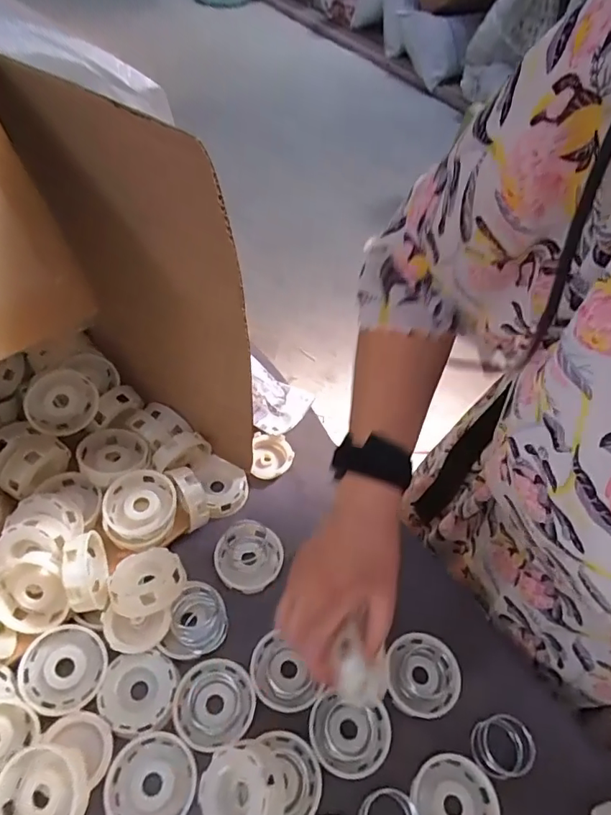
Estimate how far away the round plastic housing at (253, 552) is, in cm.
48.0
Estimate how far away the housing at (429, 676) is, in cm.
43.1
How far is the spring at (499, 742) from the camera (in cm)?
39.5
